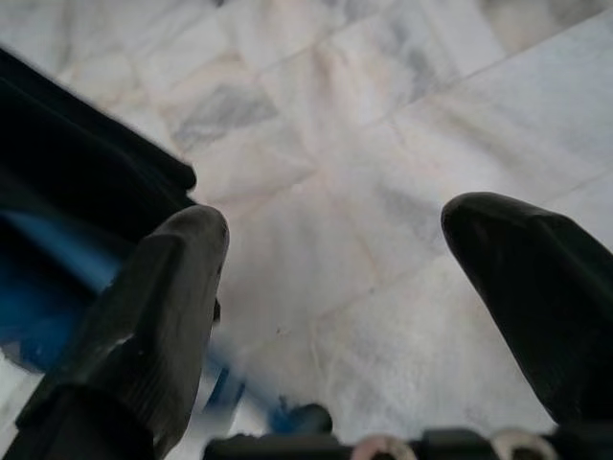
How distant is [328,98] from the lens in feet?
2.779

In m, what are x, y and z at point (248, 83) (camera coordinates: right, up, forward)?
(-0.133, 0.329, 0.895)

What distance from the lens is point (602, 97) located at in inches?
30.60

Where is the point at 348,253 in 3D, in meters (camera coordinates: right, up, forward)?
(0.077, -0.050, 0.715)

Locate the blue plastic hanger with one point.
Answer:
(57,279)

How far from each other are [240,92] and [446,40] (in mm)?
475

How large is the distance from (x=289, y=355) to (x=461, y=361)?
0.279m

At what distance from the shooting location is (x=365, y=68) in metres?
0.860

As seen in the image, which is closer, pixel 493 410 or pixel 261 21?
pixel 493 410

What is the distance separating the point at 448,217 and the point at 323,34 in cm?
92.9

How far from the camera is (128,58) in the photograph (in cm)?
98.5

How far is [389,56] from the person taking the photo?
0.862 m

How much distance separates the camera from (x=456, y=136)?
774 millimetres

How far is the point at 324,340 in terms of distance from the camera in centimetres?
66.1

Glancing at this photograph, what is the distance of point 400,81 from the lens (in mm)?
834

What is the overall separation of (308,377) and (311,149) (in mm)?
441

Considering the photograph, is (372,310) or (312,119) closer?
(372,310)

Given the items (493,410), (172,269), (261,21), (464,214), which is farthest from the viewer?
(261,21)
